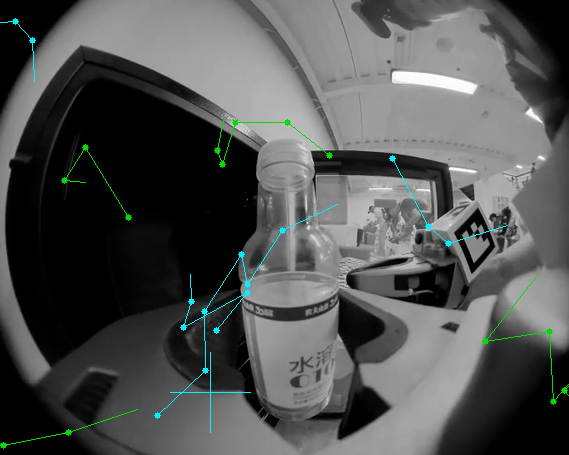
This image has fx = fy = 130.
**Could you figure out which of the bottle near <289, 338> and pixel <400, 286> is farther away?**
Pixel <400, 286>.

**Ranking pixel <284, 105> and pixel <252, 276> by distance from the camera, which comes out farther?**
Pixel <284, 105>.

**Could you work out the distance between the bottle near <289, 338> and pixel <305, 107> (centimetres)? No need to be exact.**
Roughly 202 centimetres.

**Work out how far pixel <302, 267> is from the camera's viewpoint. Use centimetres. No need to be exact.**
Roughly 6 centimetres.

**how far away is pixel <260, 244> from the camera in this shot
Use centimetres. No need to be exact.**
Roughly 7 centimetres.

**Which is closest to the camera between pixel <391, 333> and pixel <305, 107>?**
Pixel <391, 333>.

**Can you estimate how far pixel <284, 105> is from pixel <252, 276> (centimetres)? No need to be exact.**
Roughly 137 centimetres.

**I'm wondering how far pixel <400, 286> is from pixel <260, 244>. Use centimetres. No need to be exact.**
Roughly 16 centimetres.

